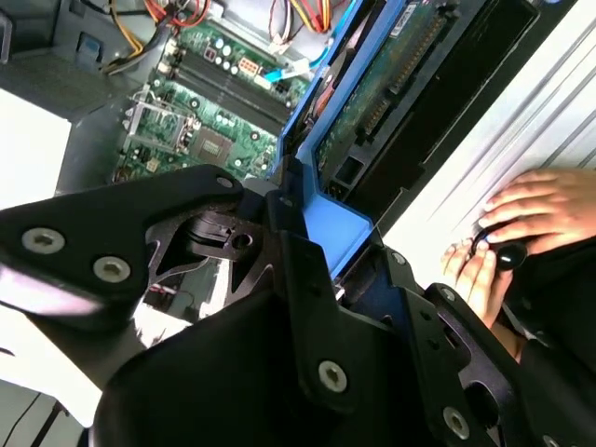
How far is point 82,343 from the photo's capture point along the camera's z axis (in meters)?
0.065

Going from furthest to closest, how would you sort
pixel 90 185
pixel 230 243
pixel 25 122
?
pixel 90 185 → pixel 25 122 → pixel 230 243

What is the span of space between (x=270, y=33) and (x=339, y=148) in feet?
0.963

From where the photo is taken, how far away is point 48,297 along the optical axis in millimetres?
62

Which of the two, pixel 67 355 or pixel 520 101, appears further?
pixel 520 101

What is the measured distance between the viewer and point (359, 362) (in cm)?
7.9

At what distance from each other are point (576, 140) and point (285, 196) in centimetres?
47.9

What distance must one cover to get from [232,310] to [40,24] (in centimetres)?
42.1

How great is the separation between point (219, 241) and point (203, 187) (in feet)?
0.057

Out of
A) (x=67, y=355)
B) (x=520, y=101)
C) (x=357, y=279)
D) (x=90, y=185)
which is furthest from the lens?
(x=520, y=101)

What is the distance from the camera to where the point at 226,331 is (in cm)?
7.2

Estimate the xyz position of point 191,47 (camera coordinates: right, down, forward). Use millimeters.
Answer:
(-109, -180, 377)

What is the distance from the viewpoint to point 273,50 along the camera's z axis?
379 millimetres

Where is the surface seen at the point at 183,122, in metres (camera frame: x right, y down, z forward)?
(-0.126, -0.111, 0.411)

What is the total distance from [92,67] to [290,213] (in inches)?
14.76

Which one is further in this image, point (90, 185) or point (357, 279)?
point (90, 185)

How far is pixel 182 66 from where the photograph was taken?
0.385 meters

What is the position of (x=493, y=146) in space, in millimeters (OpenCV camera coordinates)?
(241, -92, 449)

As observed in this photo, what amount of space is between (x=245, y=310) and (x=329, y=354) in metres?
0.020

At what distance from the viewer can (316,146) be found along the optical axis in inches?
6.43

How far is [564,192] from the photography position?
435mm

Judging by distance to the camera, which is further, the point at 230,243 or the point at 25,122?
the point at 25,122

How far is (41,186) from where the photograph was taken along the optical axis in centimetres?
30.5
